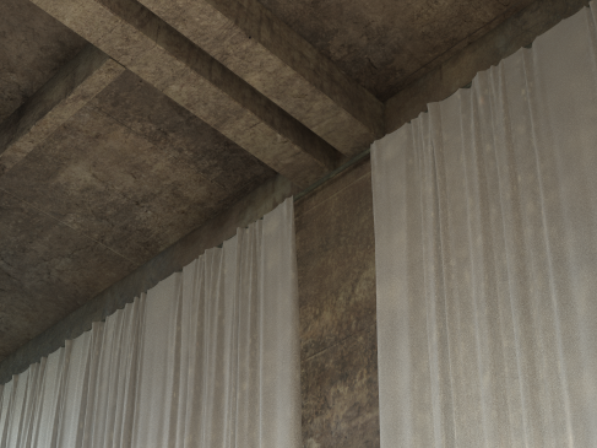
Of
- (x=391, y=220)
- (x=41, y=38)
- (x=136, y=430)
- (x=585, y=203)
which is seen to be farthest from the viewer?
(x=136, y=430)

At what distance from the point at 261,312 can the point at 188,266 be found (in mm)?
1776

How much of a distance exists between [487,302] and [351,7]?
3.37 m

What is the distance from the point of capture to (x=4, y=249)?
13415 millimetres

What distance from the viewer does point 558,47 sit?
9611 mm

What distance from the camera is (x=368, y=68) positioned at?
1109cm

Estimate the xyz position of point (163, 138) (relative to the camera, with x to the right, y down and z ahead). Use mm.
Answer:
(-1449, -901, 11886)

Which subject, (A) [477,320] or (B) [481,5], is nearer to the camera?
(A) [477,320]

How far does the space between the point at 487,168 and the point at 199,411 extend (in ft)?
12.7

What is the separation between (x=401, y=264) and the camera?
9.74 m

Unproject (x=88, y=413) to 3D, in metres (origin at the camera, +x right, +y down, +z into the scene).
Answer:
(-2.47, 2.21, 12.54)

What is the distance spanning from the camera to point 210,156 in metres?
12.1

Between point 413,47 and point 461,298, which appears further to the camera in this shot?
point 413,47

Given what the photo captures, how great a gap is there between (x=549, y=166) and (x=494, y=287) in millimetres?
1099

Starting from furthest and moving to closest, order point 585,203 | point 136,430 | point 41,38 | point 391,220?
point 136,430 > point 41,38 > point 391,220 > point 585,203

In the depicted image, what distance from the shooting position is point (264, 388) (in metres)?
10.3

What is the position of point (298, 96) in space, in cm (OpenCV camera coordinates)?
(0, -120, 1064)

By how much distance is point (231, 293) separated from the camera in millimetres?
11547

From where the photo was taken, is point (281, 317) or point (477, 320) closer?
point (477, 320)

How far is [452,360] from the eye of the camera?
866cm

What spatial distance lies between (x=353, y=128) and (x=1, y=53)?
354 centimetres

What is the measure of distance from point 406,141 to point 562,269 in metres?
2.67

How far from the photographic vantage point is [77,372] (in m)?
13.2
